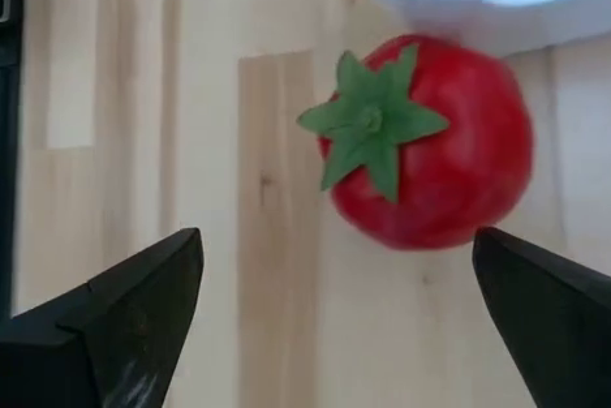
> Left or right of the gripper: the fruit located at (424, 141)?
right
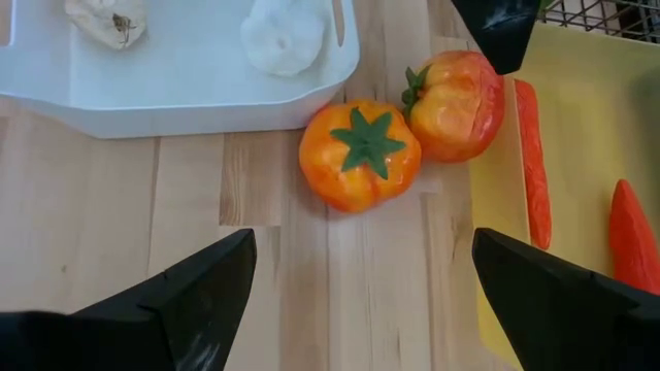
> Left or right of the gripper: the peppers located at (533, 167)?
right
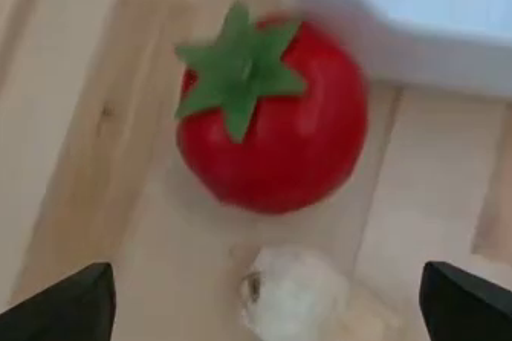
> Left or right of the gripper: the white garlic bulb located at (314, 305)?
right
